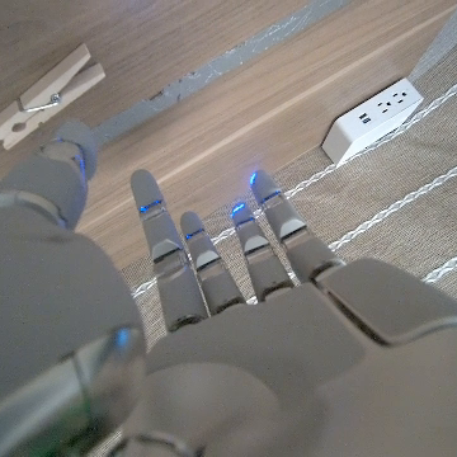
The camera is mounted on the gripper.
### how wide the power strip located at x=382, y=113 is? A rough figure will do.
Around 6cm.

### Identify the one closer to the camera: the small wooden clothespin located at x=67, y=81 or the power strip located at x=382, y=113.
The small wooden clothespin.

